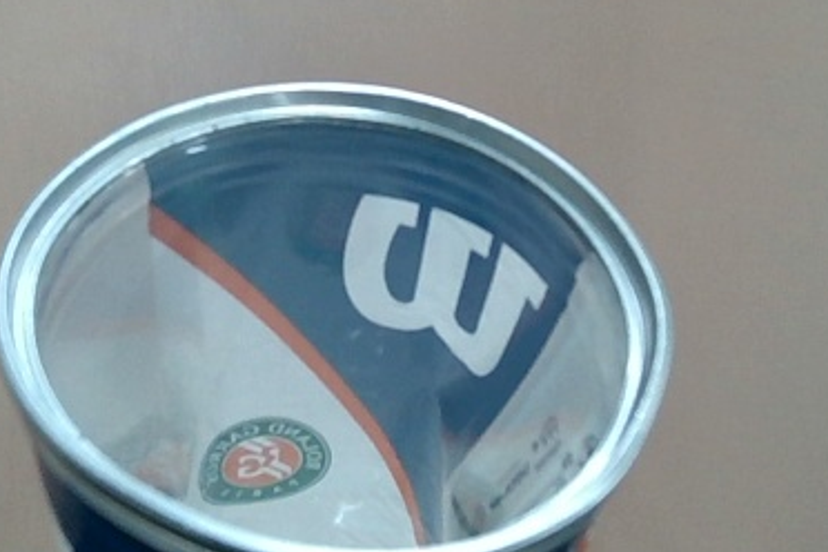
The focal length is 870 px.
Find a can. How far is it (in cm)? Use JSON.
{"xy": [332, 343], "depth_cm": 15.2}
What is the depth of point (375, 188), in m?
0.139
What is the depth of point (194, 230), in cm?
13.7
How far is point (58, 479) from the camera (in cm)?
8.5
